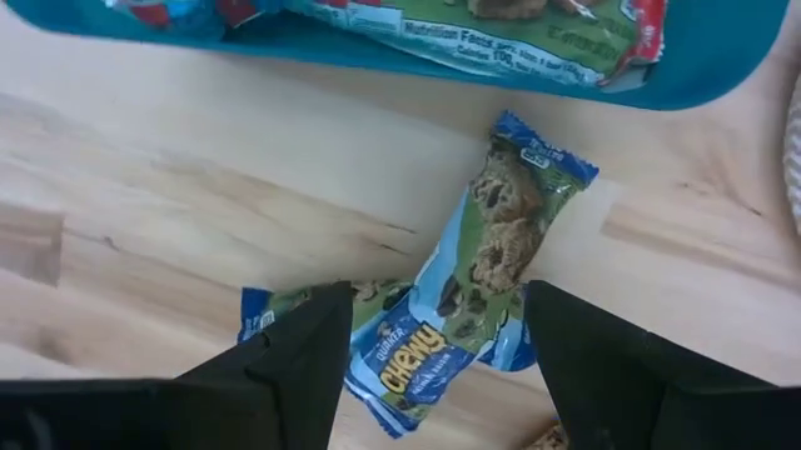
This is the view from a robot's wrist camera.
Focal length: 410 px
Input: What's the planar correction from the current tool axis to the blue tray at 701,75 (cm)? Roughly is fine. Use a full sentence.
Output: In the tool frame, pointing the fingers straight at the blue tray at 701,75 calls for a shift of 6 cm right and 6 cm up.
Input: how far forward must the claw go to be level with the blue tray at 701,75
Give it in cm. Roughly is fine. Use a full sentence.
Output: The axial distance from the jaws to the blue tray at 701,75 is 1 cm.
